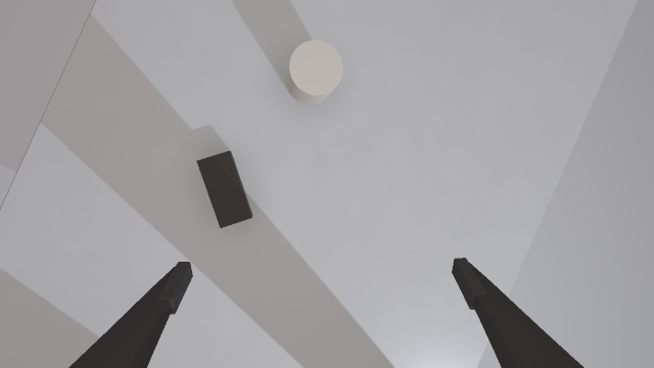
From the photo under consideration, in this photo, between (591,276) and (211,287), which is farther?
(591,276)

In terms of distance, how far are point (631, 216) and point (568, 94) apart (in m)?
1.52

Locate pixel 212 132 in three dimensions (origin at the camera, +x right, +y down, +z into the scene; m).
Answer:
(-0.136, -0.061, 0.440)

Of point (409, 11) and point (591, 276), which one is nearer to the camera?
point (409, 11)

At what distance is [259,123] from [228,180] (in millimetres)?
80

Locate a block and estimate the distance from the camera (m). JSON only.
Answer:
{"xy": [225, 189], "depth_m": 0.423}

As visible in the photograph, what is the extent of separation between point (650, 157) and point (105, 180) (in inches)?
81.19

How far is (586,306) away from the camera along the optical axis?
1.62 metres

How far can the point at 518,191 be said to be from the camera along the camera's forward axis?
51.3cm

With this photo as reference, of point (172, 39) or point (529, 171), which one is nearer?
point (172, 39)

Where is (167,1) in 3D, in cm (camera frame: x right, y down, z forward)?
(-18.2, -20.7, 42.3)

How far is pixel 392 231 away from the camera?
0.49 m

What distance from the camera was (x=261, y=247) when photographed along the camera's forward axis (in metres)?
0.46

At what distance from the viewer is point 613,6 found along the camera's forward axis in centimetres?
52.0

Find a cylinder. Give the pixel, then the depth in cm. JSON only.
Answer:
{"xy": [314, 72], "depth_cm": 39.0}

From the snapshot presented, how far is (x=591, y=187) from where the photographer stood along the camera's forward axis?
1.59 metres

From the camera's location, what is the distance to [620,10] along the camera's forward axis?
0.52 meters

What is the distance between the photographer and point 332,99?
0.46 metres

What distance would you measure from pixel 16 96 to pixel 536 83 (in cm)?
147.4
